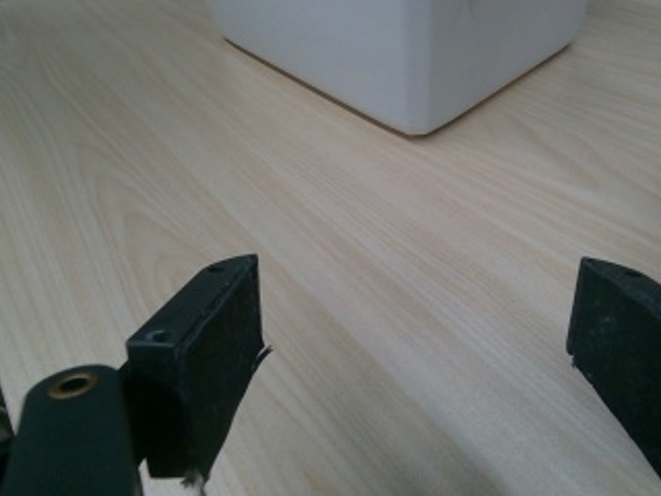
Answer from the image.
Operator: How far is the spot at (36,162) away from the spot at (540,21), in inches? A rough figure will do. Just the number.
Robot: 12
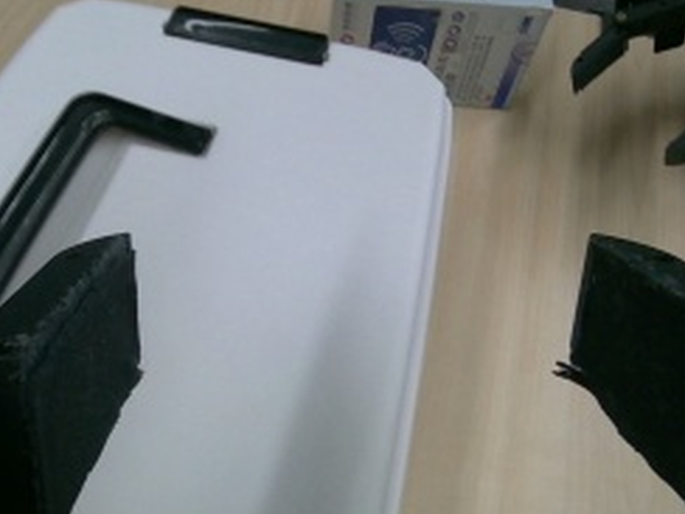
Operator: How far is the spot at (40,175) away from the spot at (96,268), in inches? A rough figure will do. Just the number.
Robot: 5
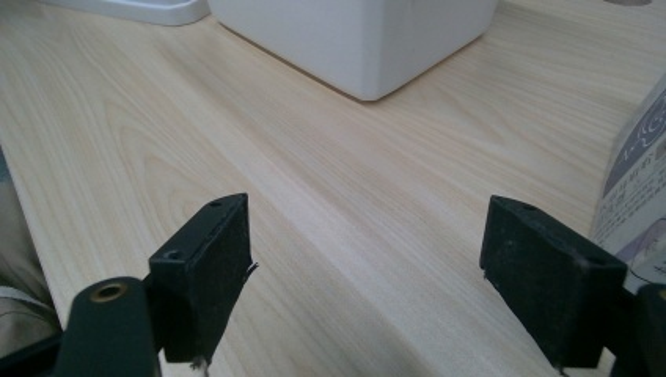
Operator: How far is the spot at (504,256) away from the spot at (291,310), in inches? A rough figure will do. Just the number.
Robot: 4
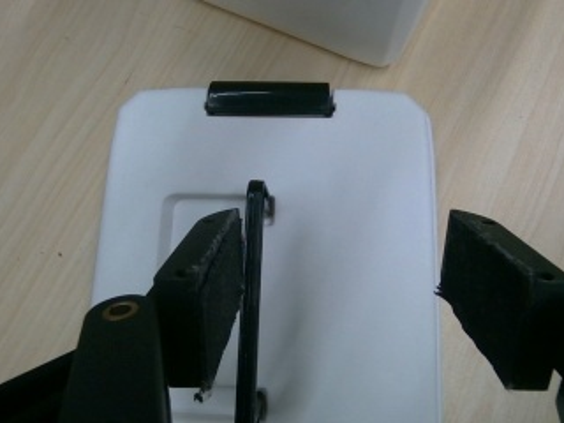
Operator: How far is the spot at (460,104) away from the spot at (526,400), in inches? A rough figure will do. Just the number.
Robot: 7
